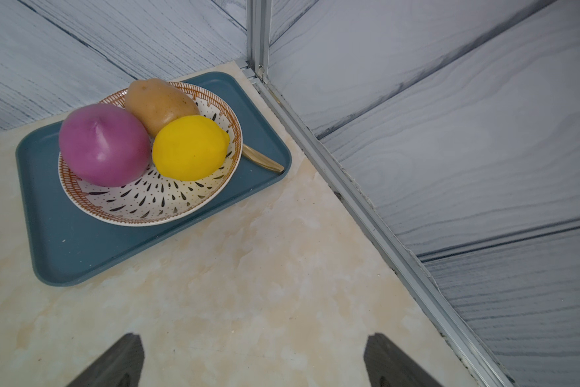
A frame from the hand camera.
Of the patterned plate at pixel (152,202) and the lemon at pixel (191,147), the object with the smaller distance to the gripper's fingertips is the lemon.
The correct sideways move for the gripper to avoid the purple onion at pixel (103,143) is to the right.
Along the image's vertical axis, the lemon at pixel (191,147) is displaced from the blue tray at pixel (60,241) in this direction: up.
